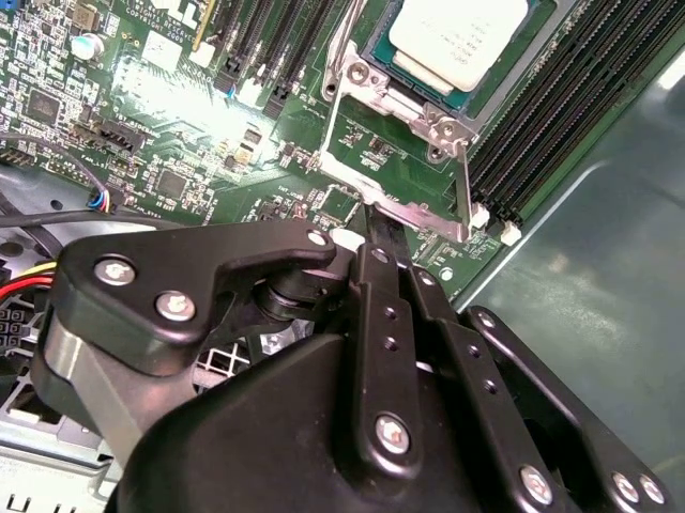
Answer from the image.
Tell me the distance between the point at (442,152) and the cpu cover seen at (466,186). Tell me briefly. Answer: They're about 1.9 cm apart.
Of the point at (663,248) and the point at (63,179), is the latter farther from the camera? True or false? Answer: true
Distance of the point at (562,159) relative to the point at (663,248)? Tell me briefly. Answer: Around 6.3 cm, point to point.
Please tell me the depth of the cpu cover seen at (466,186) as seen from the camera. Tell me briefly. Answer: Its depth is about 19.3 cm.
